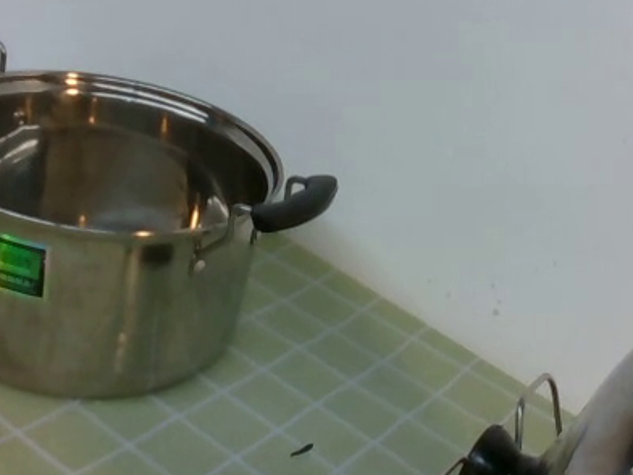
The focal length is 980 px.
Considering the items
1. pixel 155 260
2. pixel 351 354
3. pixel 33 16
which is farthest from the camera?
pixel 33 16

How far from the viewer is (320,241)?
82.4cm

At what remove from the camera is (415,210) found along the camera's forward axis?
762 millimetres

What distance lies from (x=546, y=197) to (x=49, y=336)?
348mm

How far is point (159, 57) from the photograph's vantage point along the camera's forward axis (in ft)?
2.863

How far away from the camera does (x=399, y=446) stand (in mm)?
619

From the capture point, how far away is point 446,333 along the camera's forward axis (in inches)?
30.79

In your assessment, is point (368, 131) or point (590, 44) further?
point (368, 131)

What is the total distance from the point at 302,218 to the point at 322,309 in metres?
0.193

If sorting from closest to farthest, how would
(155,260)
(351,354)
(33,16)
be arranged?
(155,260) < (351,354) < (33,16)

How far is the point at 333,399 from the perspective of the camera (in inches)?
25.47

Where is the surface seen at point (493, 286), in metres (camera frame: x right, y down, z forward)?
(0.135, 0.038, 0.743)

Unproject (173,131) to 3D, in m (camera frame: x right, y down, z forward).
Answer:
(-0.104, -0.077, 0.723)

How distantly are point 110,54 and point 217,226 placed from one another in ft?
1.280

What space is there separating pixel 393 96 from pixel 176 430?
30.1 centimetres

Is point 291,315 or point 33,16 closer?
point 291,315

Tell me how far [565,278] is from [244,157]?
247 millimetres

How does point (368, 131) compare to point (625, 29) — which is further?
point (368, 131)

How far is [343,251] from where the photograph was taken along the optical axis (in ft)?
2.687

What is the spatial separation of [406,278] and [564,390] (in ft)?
0.504

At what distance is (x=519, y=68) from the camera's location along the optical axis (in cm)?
66.9

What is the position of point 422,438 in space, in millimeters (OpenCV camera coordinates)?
(68, 130, 632)

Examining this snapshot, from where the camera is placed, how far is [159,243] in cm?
55.8
